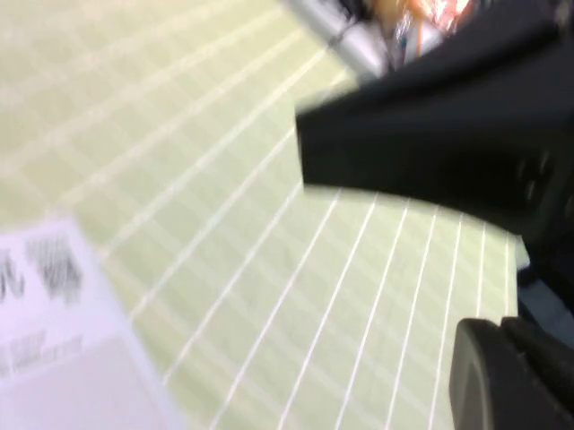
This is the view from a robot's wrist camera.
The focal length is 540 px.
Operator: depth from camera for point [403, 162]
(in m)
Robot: 0.151 m or so.
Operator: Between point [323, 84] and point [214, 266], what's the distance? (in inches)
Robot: I'd say 17.5 in.
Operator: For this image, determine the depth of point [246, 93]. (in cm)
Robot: About 64.9 cm.
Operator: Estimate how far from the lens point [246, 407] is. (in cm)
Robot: Estimated at 38.5 cm.
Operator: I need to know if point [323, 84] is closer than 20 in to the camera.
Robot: No
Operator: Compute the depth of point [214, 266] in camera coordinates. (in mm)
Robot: Around 447 mm.
